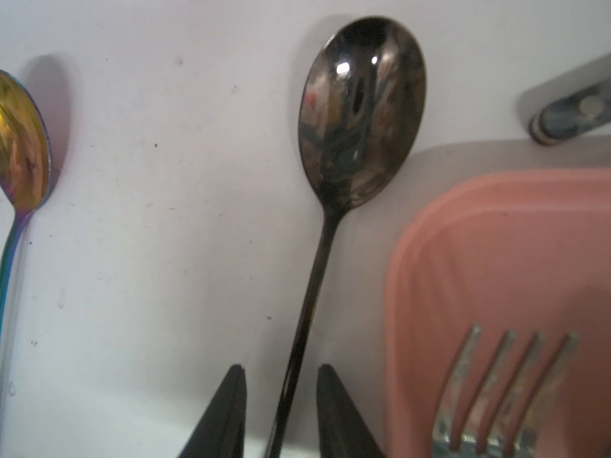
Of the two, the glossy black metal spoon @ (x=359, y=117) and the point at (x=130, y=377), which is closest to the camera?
The glossy black metal spoon @ (x=359, y=117)
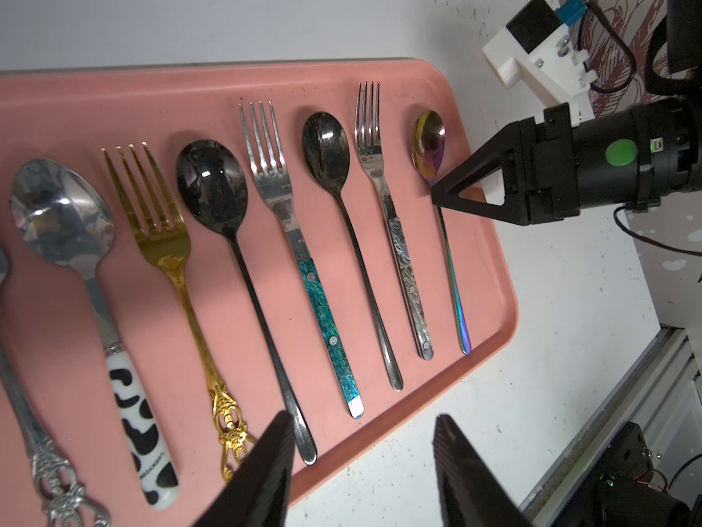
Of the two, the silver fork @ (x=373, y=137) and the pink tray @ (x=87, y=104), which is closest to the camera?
The pink tray
